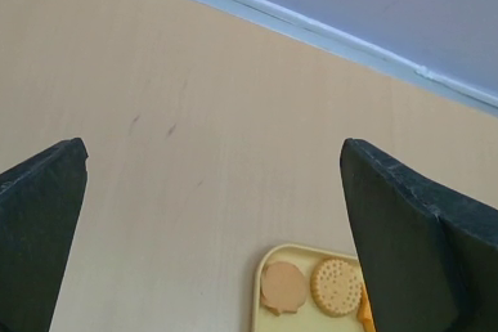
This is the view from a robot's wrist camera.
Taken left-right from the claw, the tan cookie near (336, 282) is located 0.10 meters right.
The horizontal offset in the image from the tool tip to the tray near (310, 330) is 0.07 meters right.
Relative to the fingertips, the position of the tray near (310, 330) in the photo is lower.
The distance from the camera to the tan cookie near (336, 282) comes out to 0.44 meters.
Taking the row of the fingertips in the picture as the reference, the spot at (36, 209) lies below it.
